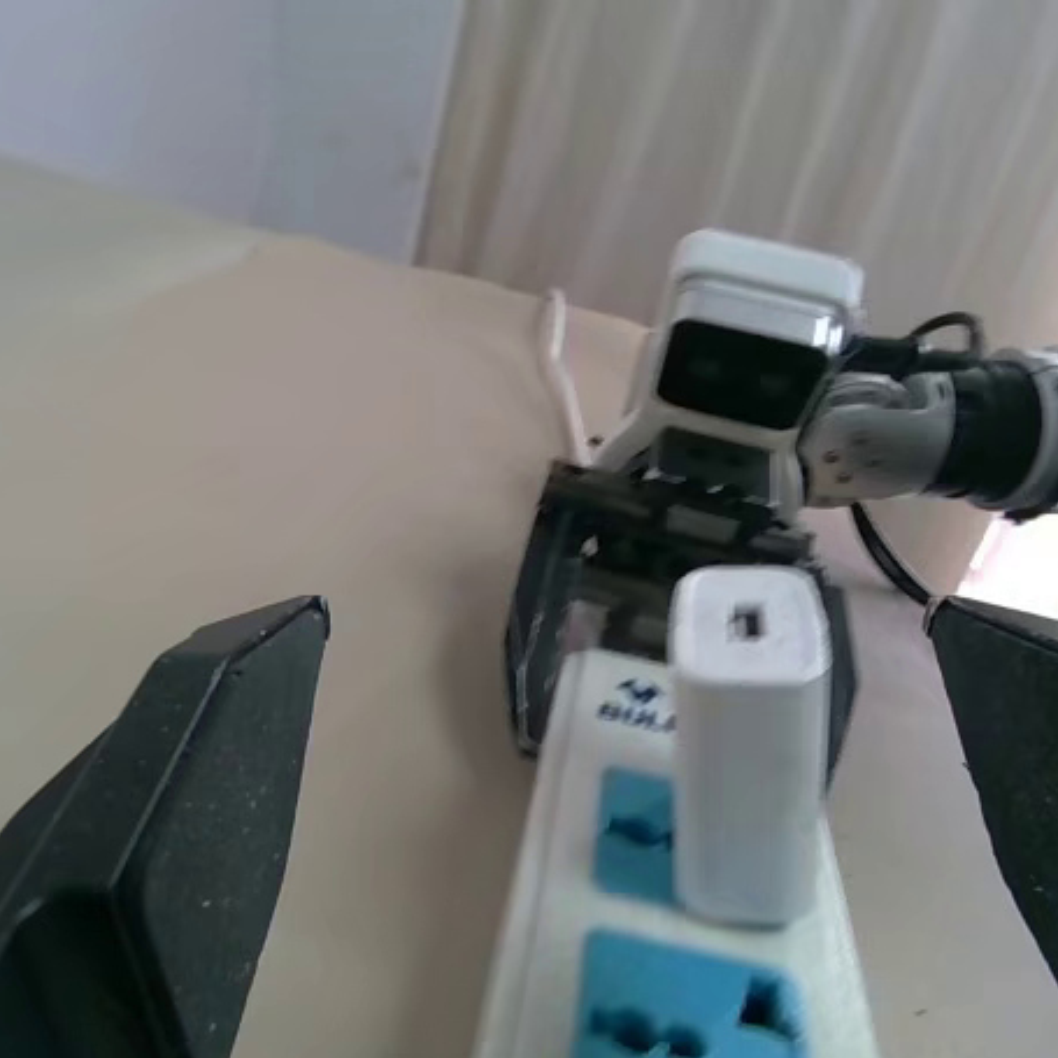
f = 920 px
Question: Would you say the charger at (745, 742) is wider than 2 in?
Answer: no

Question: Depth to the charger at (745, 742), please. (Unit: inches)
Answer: 5.8 in

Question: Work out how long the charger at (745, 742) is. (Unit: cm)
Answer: 6.3 cm

